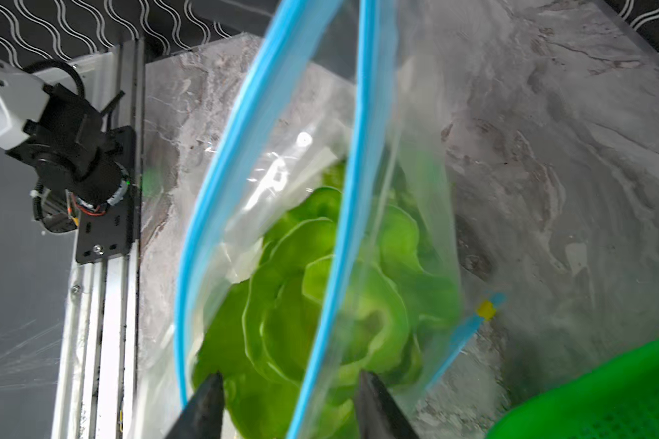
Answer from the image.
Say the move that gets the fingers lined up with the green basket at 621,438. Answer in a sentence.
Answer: Aligning the claw with the green basket at 621,438 in the gripper's frame takes 27.5 cm to the right and 20.1 cm down.
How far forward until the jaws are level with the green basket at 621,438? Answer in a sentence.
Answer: Along where the gripper points, the separation between its tips and the green basket at 621,438 is 10.9 cm.
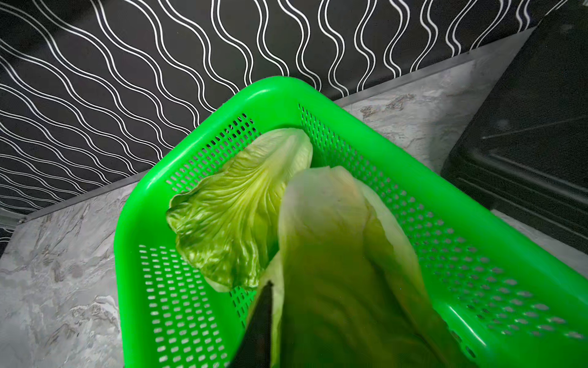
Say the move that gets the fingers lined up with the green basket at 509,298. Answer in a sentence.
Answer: Aligning the claw with the green basket at 509,298 in the gripper's frame takes 13.7 cm to the right and 2.9 cm down.
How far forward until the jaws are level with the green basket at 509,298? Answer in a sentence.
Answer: Along where the gripper points, the separation between its tips and the green basket at 509,298 is 2.2 cm.
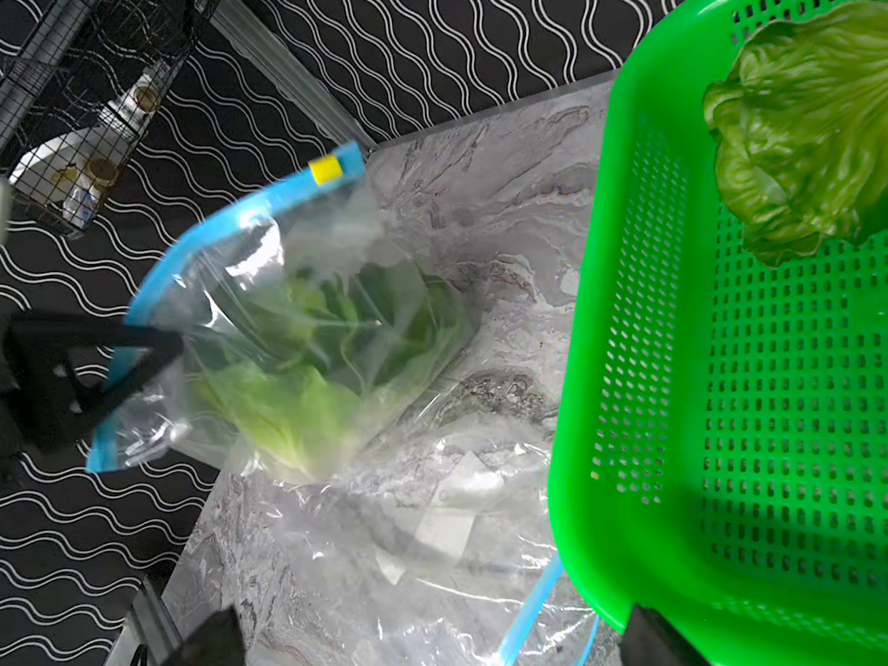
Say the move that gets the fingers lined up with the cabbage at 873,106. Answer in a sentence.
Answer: Aligning the claw with the cabbage at 873,106 in the gripper's frame takes 19.3 cm to the right and 9.0 cm up.
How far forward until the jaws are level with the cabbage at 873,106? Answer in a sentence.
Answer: Along where the gripper points, the separation between its tips and the cabbage at 873,106 is 17.9 cm.
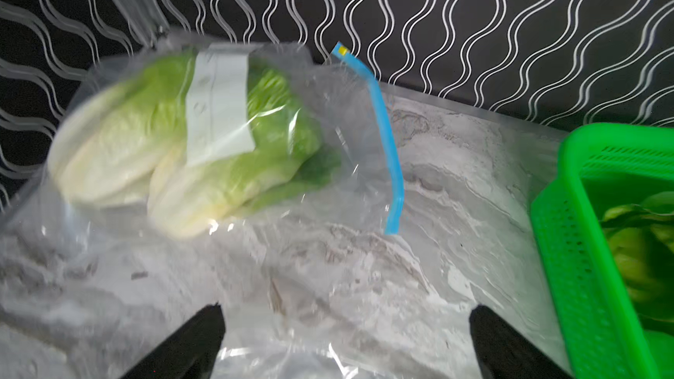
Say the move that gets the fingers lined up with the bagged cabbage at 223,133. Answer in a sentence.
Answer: Aligning the claw with the bagged cabbage at 223,133 in the gripper's frame takes 10.6 cm to the left and 1.9 cm up.
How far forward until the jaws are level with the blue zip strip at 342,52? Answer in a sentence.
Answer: Along where the gripper points, the separation between its tips and the blue zip strip at 342,52 is 37.5 cm.
